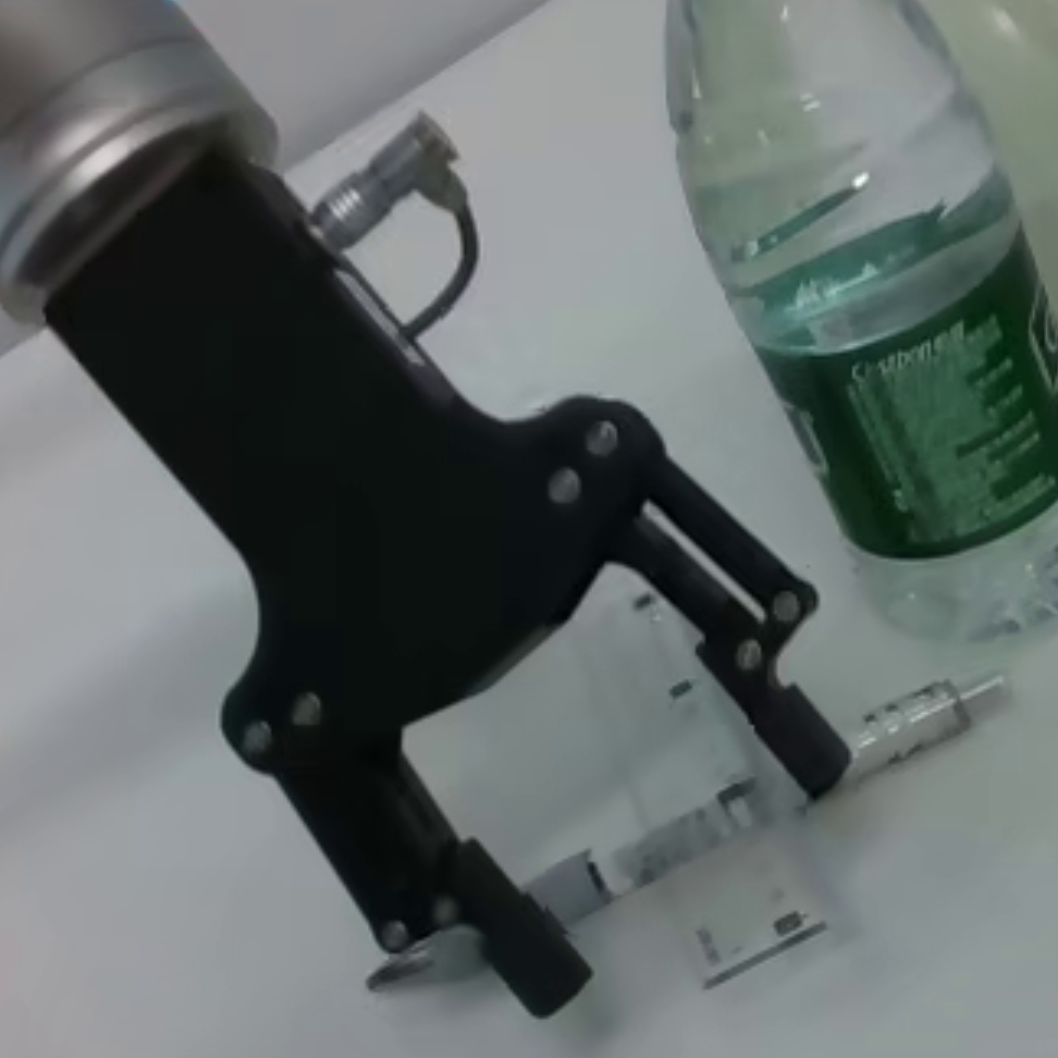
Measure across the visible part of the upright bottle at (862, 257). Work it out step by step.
Physical size ≈ 5.7 cm
Edges: (733, 307), (1014, 200)
Apparent size = √((1014 - 733)² + (307 - 200)²) = 301 px
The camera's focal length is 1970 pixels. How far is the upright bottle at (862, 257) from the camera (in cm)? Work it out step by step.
Depth = focal length · physical size / apparent size = 1970 · 5.7 / 301 = 37.3 cm
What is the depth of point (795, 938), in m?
0.386
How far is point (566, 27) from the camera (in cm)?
84.8
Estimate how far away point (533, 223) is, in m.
0.703
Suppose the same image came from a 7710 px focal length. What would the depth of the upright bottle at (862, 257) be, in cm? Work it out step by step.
Depth = focal length · physical size / apparent size = 7710 · 5.7 / 301 = 146.0 cm
